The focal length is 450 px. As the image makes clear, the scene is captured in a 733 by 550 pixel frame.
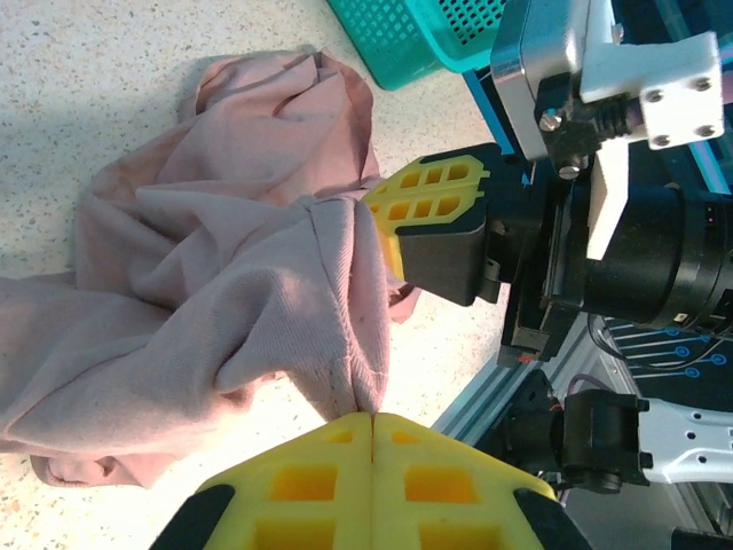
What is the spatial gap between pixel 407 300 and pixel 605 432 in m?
0.21

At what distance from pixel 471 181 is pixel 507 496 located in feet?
0.48

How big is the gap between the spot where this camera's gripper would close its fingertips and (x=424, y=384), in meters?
0.37

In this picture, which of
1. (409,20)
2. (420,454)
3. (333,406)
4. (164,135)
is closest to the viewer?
(420,454)

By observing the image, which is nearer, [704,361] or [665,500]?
[704,361]

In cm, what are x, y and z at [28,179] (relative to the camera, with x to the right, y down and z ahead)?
(-22.3, -6.3, 29.0)

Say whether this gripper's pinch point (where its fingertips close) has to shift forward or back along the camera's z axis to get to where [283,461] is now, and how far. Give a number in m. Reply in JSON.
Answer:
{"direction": "back", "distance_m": 0.022}

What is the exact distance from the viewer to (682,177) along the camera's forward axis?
0.57 metres

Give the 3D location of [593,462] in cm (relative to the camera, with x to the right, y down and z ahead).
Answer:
(20.1, 16.6, 39.1)

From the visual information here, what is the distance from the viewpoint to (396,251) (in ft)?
0.64

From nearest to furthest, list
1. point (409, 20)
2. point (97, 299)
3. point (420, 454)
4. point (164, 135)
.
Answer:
point (420, 454) → point (97, 299) → point (164, 135) → point (409, 20)

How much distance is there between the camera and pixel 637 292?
0.549ft

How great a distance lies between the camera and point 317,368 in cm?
9.9

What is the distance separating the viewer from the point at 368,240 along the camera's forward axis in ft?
0.38

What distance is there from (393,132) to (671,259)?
1.324 ft

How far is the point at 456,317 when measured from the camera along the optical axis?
0.51 meters

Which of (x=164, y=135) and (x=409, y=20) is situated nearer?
(x=164, y=135)

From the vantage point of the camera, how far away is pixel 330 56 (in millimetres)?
442

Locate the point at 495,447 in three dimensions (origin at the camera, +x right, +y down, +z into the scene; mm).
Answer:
(141, 189, 484)

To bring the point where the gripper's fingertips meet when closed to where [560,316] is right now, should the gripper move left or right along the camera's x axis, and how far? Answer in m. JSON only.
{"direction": "right", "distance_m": 0.066}

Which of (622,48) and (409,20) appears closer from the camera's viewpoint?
(622,48)

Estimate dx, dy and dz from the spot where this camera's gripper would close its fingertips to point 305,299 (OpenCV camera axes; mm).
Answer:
(-16, -28, 11)

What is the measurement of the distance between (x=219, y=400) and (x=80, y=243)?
0.22 m

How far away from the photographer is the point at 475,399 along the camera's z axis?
49.3 cm

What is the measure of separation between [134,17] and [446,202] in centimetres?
33.7

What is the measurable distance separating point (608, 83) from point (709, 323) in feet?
0.36

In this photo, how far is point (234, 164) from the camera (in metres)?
0.33
